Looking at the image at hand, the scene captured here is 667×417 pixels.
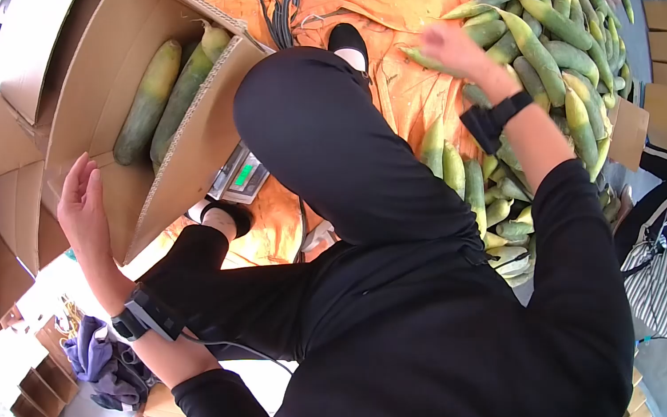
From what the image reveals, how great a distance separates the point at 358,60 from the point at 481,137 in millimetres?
343

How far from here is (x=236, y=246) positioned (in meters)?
0.75

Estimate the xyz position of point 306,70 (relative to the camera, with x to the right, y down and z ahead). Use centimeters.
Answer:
(-2.2, -11.5, 20.7)

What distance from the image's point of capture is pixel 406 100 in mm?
611

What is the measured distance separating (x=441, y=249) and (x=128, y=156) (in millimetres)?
533

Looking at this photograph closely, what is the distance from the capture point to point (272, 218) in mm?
694

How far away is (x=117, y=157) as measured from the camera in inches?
14.90

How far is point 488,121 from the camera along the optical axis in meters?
0.30

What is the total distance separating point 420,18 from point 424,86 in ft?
0.60

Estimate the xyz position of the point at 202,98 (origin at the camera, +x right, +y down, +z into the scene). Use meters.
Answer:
(-0.119, -0.100, 0.215)

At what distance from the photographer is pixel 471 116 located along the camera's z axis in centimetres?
32.1

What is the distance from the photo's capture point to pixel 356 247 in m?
0.36

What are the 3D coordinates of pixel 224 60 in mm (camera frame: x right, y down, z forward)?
(-95, -129, 200)

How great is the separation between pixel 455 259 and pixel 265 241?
0.52 metres

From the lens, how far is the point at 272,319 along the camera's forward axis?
36.7 centimetres

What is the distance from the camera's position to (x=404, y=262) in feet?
1.03
